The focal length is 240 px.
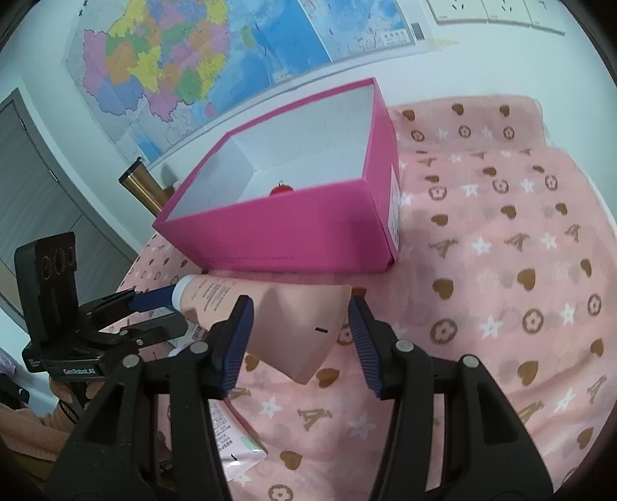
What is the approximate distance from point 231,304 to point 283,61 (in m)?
0.368

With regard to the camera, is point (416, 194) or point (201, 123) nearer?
point (416, 194)

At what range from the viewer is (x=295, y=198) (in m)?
0.160

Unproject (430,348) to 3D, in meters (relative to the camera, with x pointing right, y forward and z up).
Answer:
(0.095, 0.140, -0.077)

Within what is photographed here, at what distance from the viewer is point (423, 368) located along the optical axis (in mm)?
61

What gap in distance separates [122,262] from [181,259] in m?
1.264

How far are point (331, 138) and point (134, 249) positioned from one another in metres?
1.517

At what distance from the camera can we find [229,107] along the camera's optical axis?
15.91 inches

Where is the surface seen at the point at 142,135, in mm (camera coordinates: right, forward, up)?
(-464, 538, 315)

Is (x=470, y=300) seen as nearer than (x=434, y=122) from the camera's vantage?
Yes

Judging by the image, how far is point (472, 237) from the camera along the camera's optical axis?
0.175m

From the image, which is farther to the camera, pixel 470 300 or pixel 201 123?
pixel 201 123

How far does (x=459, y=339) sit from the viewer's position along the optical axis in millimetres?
132

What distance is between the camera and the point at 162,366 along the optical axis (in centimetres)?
6.5

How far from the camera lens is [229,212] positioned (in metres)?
0.198

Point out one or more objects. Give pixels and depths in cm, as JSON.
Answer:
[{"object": "pink patterned blanket", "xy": [501, 270], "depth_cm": 14.2}, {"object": "box", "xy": [293, 234], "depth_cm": 19.7}]

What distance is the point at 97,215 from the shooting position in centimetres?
108.2

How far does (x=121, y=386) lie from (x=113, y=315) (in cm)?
18.0
